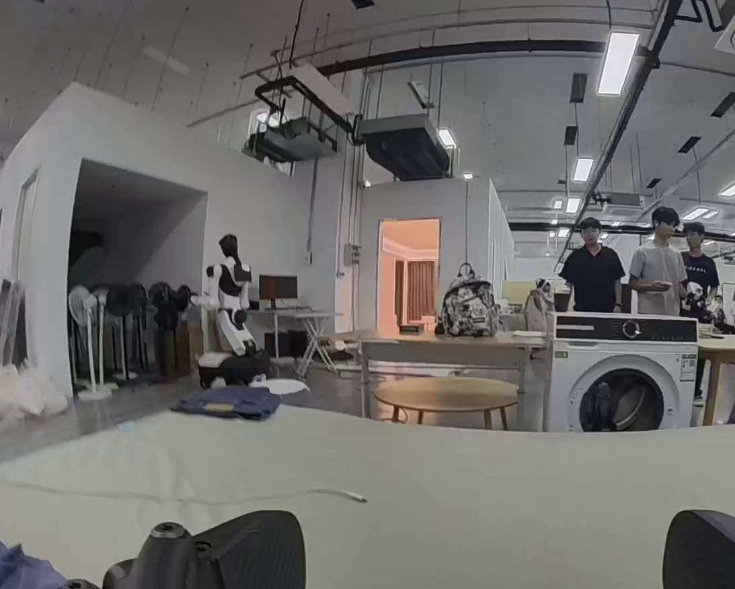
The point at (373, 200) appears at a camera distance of 698.8 cm.
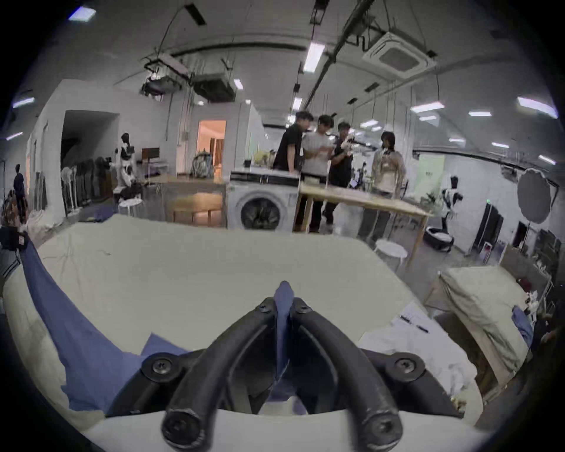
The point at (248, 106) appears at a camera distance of 504.2 cm.
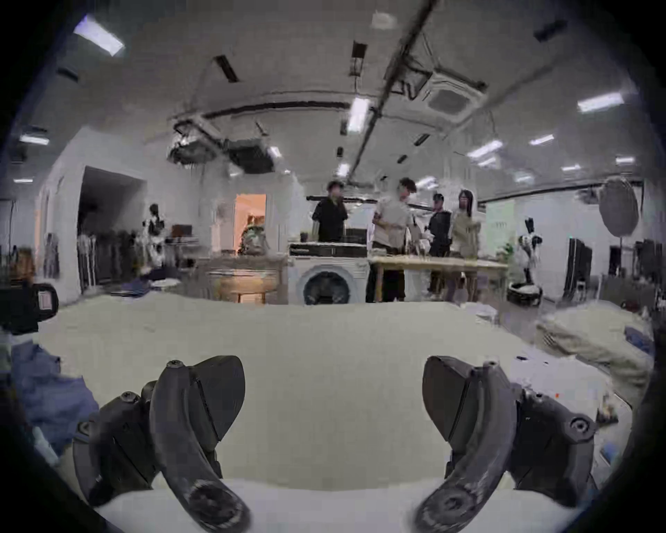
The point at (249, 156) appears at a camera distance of 465.4 cm.
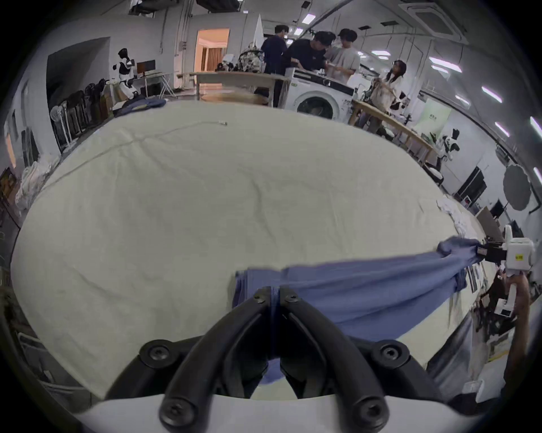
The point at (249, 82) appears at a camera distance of 109.5 cm.
